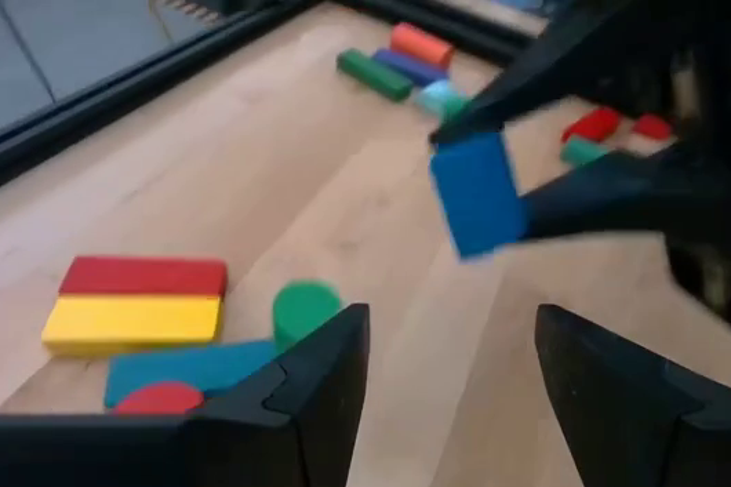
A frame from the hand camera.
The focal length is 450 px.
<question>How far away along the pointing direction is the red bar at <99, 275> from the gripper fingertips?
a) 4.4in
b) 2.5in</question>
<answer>a</answer>
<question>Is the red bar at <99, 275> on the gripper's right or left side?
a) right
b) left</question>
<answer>b</answer>
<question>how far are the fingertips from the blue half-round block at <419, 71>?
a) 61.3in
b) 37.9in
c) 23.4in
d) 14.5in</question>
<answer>d</answer>
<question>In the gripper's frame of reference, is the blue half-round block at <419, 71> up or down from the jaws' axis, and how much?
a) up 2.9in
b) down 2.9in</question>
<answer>a</answer>
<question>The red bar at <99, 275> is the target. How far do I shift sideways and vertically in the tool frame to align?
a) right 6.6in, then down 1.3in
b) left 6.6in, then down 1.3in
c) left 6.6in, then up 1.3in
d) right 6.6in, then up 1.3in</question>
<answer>b</answer>
